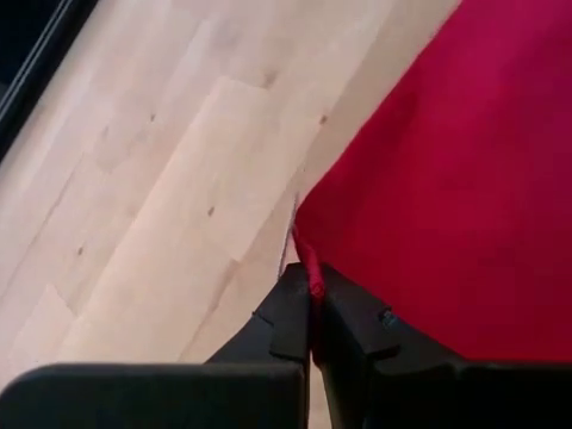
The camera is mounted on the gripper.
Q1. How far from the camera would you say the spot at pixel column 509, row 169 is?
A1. 17.1 cm

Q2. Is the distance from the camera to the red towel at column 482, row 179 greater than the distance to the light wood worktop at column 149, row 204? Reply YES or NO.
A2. NO

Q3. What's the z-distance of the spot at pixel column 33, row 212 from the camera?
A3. 32.6 cm

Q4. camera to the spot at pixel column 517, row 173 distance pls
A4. 16.9 cm

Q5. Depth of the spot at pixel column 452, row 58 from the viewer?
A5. 19.4 cm

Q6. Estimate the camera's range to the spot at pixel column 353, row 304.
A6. 7.7 cm

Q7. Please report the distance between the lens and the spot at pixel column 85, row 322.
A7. 26.5 cm

